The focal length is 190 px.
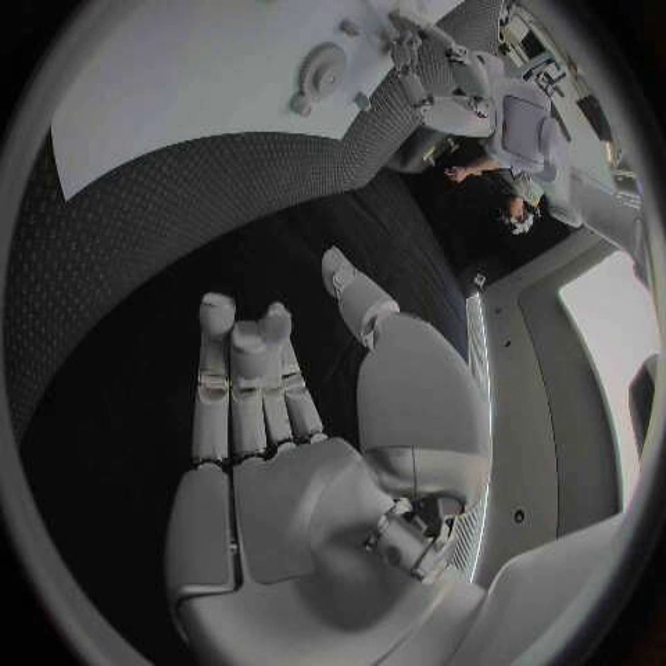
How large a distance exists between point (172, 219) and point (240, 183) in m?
0.100

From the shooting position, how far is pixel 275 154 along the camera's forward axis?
0.213 meters

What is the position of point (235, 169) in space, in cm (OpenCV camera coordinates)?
(-11.5, -16.1, 18.0)

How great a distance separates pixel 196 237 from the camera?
213mm

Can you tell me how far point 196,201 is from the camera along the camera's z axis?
0.168 metres

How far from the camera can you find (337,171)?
409 millimetres

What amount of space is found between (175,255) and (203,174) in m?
0.106

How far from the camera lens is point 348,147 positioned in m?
0.338

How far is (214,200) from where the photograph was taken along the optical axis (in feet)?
0.629

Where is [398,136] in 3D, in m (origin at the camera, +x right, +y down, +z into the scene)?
(0.228, -0.508, 0.453)

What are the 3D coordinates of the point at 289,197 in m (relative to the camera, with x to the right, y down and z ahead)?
(-0.082, -0.225, 0.347)

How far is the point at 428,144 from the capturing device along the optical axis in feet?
3.237

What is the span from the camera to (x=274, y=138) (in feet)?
0.603

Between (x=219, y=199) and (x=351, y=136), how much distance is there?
11.29 inches

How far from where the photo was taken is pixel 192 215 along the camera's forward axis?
17.7 centimetres

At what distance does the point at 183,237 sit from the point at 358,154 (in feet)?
1.448

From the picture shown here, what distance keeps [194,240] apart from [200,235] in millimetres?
10

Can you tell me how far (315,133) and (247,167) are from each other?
11.9 cm
